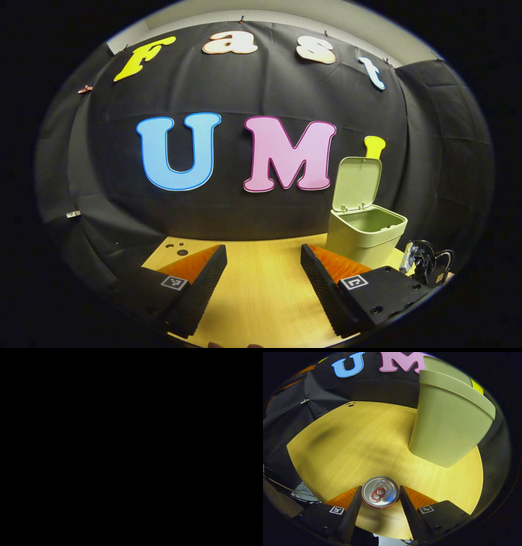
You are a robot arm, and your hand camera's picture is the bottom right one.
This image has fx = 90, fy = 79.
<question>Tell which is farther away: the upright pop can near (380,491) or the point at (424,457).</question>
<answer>The point at (424,457).</answer>
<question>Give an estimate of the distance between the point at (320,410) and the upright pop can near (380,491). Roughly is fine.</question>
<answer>~1053 mm.</answer>
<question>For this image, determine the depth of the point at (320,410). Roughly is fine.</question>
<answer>~609 mm.</answer>
